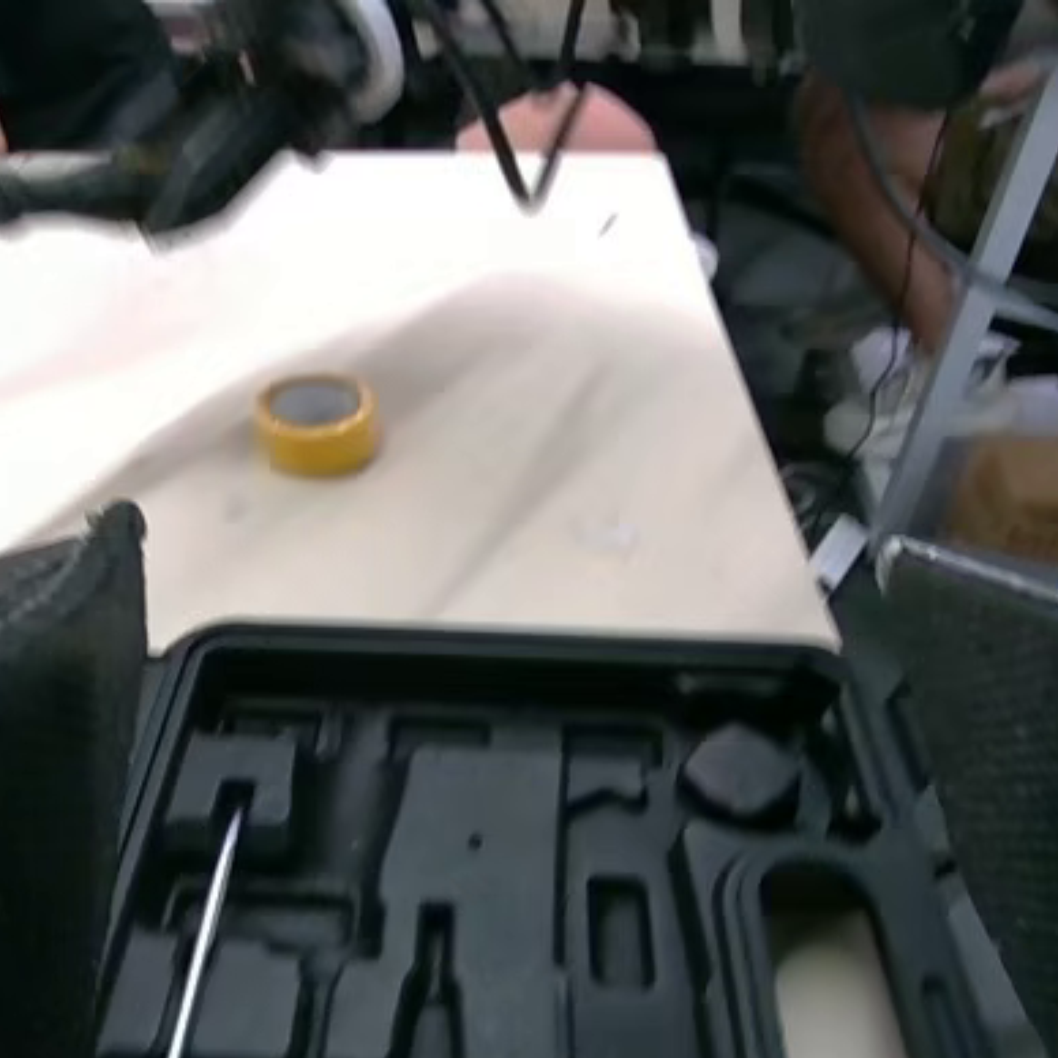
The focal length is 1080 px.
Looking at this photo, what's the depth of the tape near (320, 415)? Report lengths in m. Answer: 0.397 meters
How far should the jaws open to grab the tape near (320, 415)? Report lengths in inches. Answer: 1.8 inches
